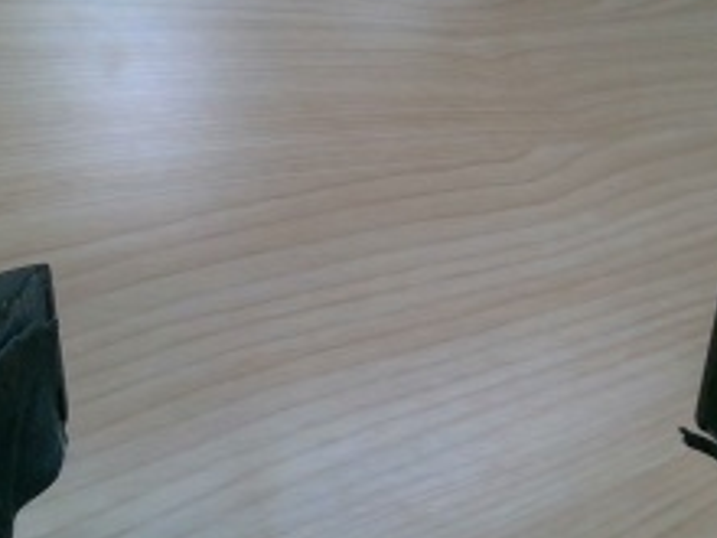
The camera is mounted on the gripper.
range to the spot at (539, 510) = 147 millimetres
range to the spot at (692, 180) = 248 millimetres
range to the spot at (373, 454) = 145 millimetres
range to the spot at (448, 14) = 279 millimetres
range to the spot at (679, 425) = 173 millimetres
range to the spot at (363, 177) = 201 millimetres
